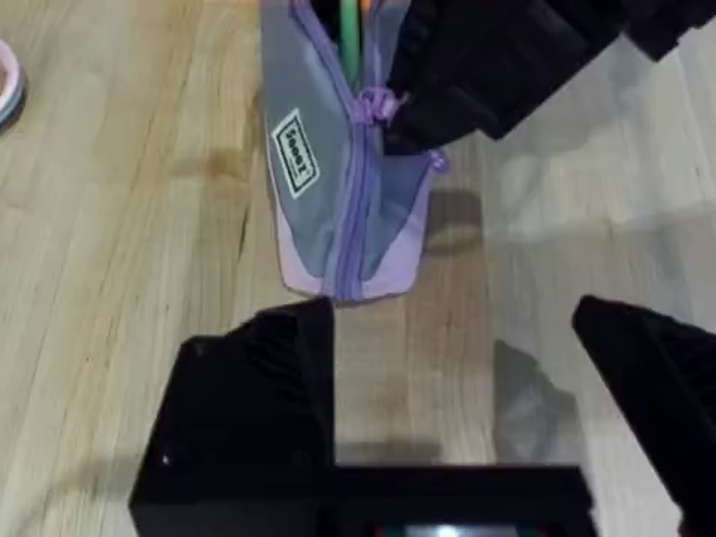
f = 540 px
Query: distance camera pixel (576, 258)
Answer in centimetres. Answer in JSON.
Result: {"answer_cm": 31.4}
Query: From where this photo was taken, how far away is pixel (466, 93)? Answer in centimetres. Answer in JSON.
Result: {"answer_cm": 18.6}
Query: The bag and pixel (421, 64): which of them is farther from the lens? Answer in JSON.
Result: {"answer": "bag"}
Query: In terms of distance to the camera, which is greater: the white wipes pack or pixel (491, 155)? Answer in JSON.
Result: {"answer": null}
